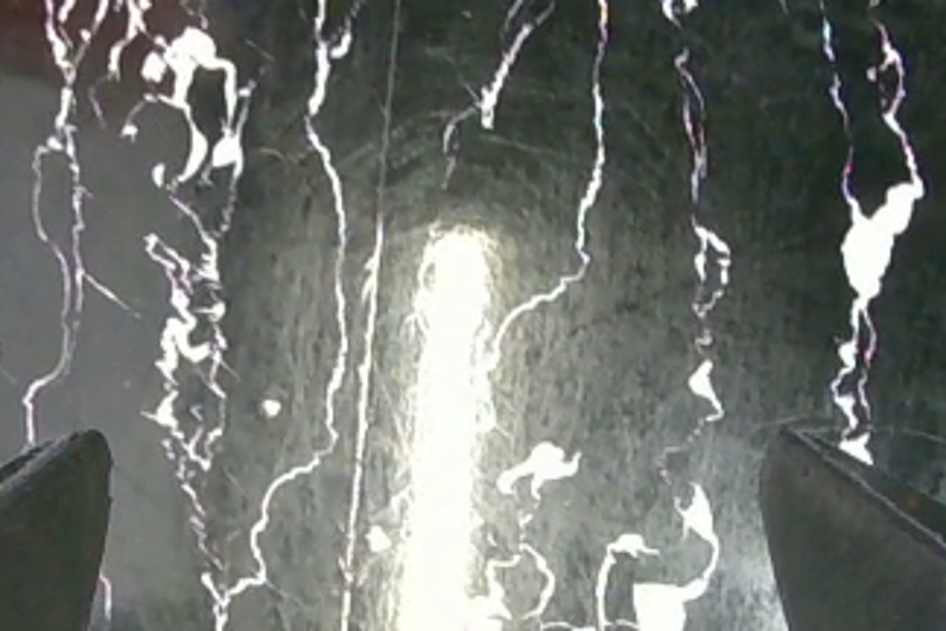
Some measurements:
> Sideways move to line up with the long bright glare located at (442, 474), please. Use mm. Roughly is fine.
1 mm right
